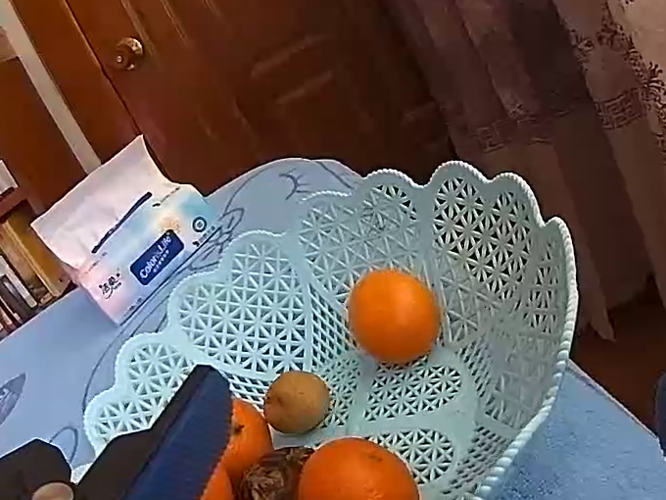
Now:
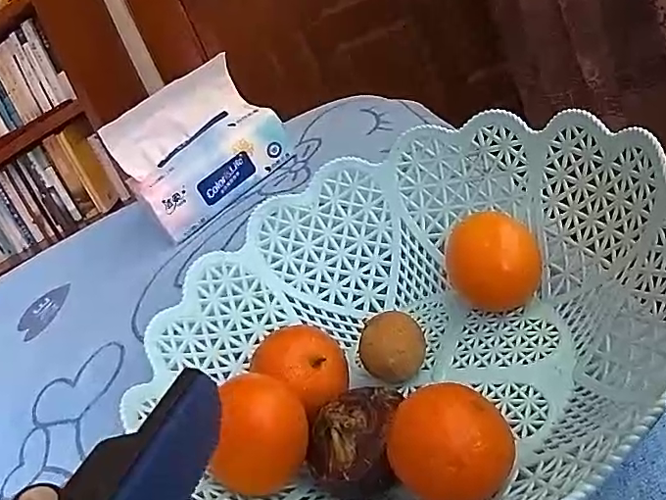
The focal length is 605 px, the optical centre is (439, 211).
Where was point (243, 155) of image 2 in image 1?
[170, 233]
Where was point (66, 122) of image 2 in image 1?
[9, 210]
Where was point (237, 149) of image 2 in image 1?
[164, 228]
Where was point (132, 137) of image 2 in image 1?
[67, 225]
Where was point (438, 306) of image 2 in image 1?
[351, 363]
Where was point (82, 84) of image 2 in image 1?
[22, 171]
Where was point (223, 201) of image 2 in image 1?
[157, 279]
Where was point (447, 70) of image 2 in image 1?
[381, 114]
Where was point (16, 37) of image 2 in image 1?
out of view
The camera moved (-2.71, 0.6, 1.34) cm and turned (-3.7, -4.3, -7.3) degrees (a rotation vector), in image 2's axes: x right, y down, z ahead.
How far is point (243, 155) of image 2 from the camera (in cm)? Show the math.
In image 1: (170, 233)
Lens distortion: too large to triangulate
Depth by eye ≈ 45.8 cm
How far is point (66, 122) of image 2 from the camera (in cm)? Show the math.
In image 1: (9, 210)
Lens distortion: too large to triangulate
Depth by eye ≈ 112.7 cm
